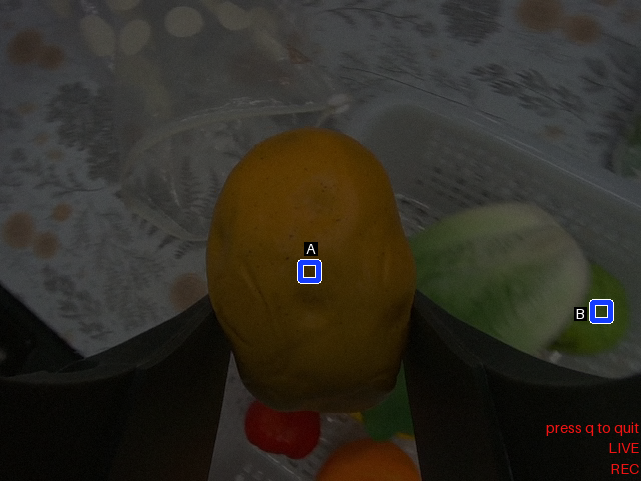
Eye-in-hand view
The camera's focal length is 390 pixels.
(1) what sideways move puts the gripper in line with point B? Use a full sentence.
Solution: To line the gripper up with point B, it needs to move 180mm to the right.
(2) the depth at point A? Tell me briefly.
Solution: The distance from the camera to point A is 102mm.
